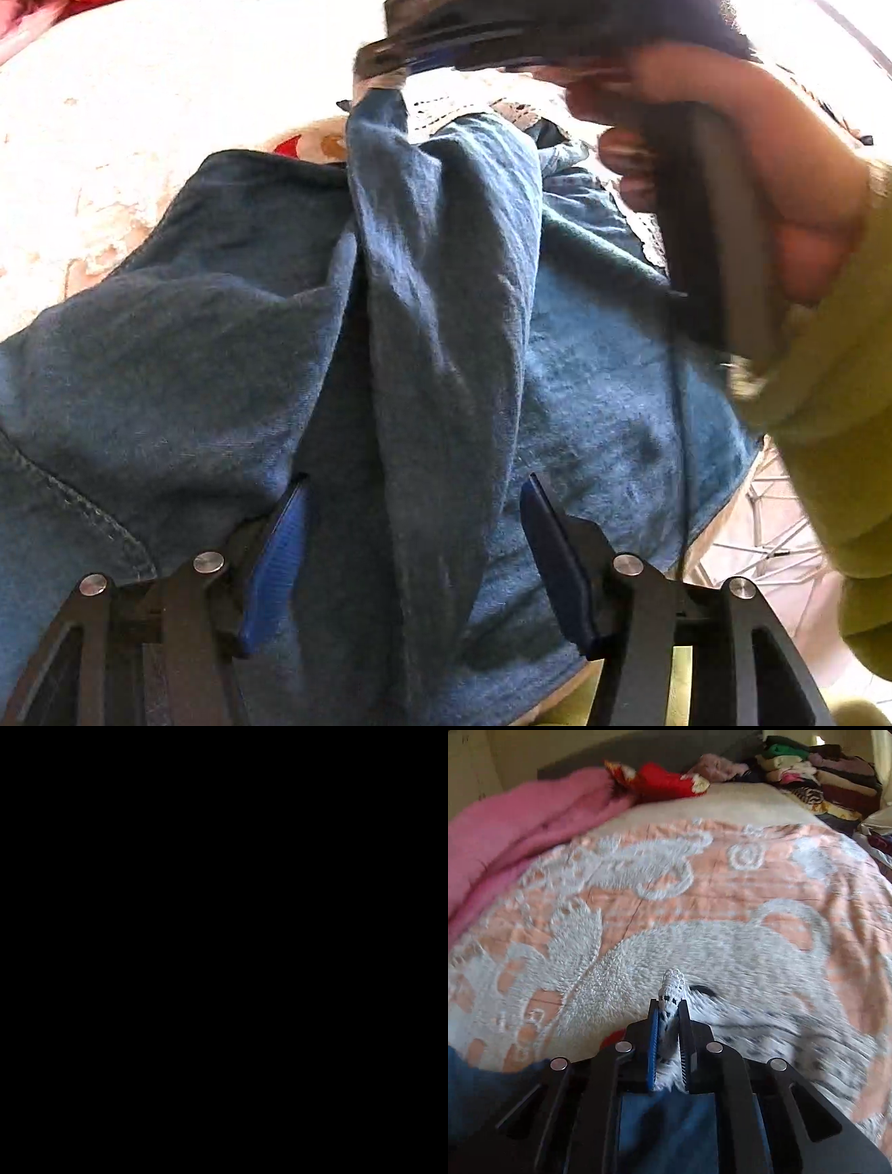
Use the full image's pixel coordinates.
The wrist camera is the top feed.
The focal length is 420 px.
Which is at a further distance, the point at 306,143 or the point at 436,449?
the point at 306,143

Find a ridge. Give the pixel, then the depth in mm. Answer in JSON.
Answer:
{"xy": [443, 329], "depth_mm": 126}

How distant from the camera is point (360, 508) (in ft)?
0.355

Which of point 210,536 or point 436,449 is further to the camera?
point 436,449

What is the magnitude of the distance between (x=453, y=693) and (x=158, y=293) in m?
0.143

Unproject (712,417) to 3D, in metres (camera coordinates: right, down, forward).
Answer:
(0.137, 0.026, 0.181)

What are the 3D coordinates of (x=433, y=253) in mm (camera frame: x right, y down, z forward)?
(-4, -37, 137)

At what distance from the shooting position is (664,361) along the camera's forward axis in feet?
0.604

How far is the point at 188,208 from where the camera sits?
12.0cm

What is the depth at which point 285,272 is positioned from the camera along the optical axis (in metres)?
0.126

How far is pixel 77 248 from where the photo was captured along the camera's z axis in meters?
0.119

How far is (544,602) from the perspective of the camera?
0.115 m

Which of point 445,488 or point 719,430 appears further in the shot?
point 719,430

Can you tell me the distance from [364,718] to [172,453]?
0.088 m

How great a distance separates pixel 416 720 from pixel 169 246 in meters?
0.167

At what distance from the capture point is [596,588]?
2.73 inches

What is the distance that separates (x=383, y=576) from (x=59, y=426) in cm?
9.8

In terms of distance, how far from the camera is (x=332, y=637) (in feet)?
0.296
